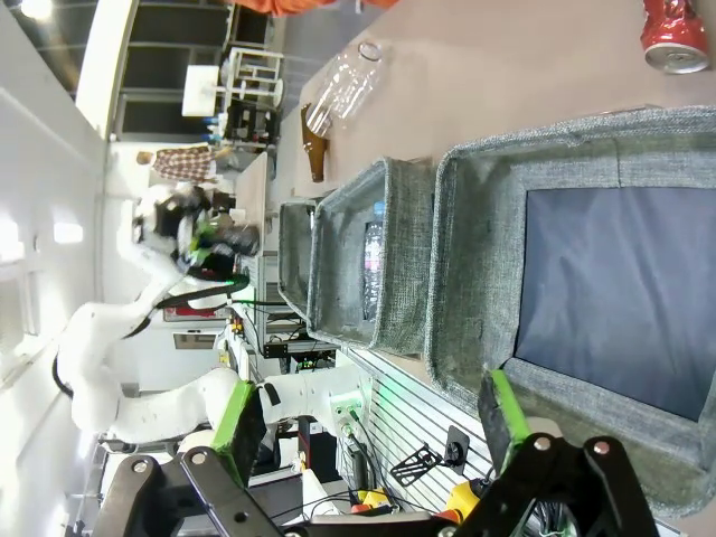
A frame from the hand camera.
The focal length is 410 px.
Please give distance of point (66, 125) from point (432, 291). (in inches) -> 178.0
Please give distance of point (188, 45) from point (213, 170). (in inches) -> 98.1
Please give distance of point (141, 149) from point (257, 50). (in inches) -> 83.4
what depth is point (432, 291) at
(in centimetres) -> 36.7
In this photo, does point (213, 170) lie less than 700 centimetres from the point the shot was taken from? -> yes
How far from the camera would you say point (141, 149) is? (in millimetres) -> 4870
